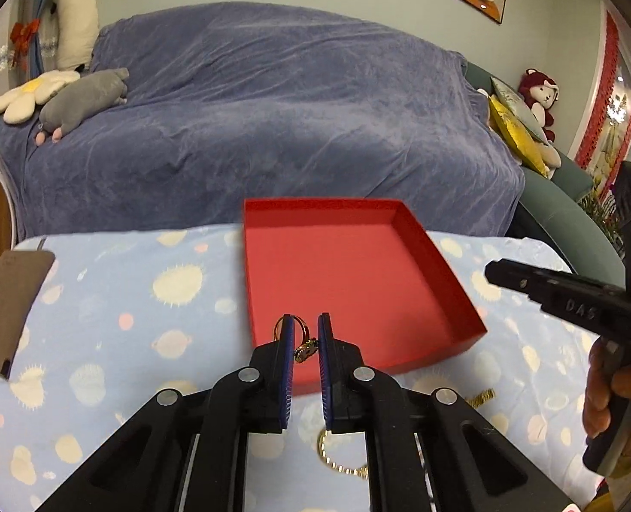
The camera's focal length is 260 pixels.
Query: What distance separates the surface at (231,59) from the camera?
Result: 0.813 meters
Query: Say the depth of the surface at (518,358).
Result: 0.272 meters
Query: Camera distance of the surface at (96,282)?
Result: 0.247 meters
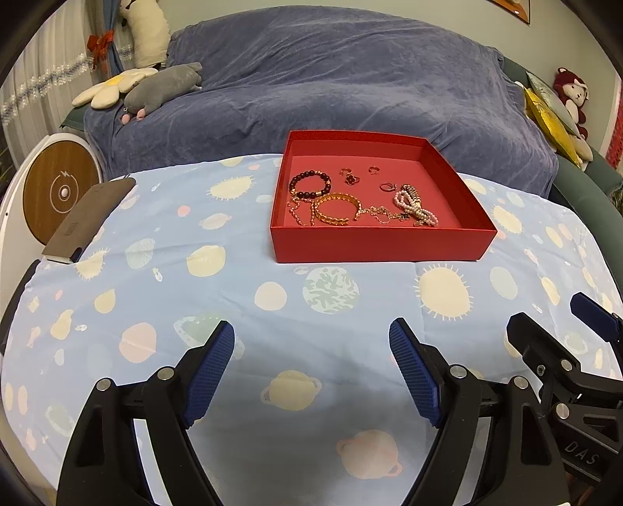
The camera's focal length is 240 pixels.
Query: What distance separates the surface at (386,110) from the camera?
Result: 0.664 meters
Query: Say the depth of the surface at (252,89).
Result: 0.808 meters
Query: Camera distance of the surface at (236,362)?
Result: 0.176 meters
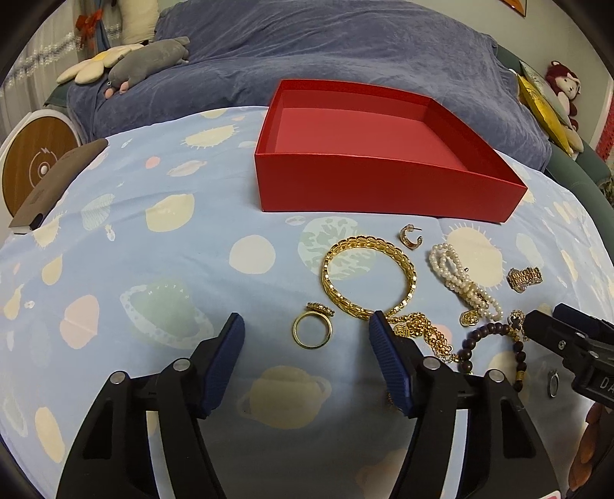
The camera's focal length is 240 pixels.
Query: What distance separates the surface at (504,189) from the camera?
Result: 0.146 meters
Query: Say the depth of the surface at (155,186).
Result: 0.186 meters
Query: Camera distance of the surface at (330,266)?
Result: 0.146 meters
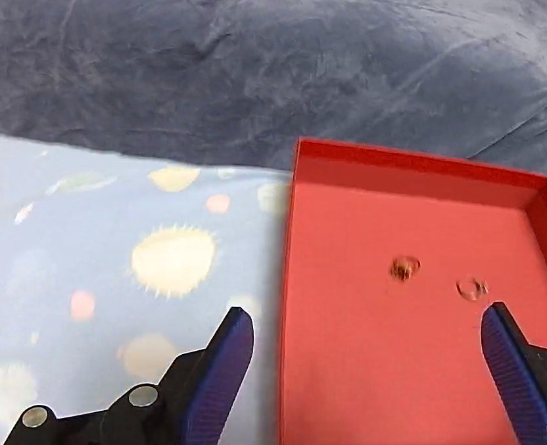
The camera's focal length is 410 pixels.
Query: What distance separates the surface at (61,282) from the camera?
Result: 0.272 meters
Query: Say the depth of the surface at (91,370).
Result: 0.234 meters
Query: Camera distance of the surface at (450,432)?
Result: 0.220 meters
